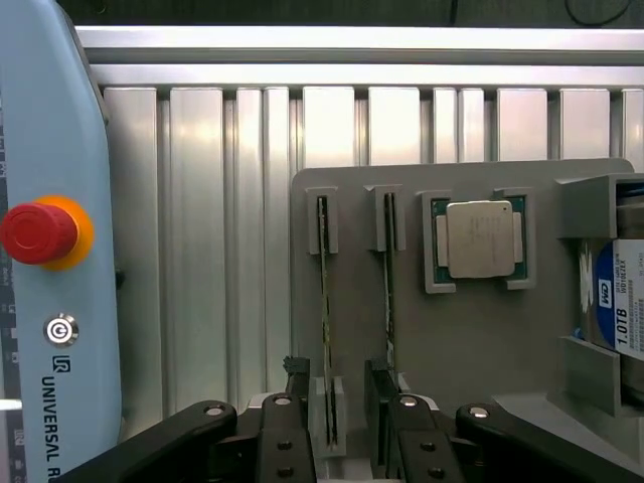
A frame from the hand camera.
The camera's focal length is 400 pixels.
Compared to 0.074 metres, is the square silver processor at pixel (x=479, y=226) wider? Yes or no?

no

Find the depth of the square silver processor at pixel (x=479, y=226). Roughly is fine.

22 centimetres

